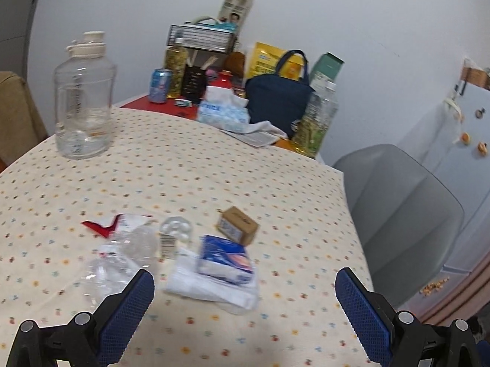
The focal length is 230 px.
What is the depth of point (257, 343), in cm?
20.3
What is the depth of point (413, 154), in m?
0.956
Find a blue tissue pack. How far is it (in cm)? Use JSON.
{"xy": [223, 260], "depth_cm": 21.9}
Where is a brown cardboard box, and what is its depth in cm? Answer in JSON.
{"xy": [238, 226], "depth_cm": 28.3}
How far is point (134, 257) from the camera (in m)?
0.220
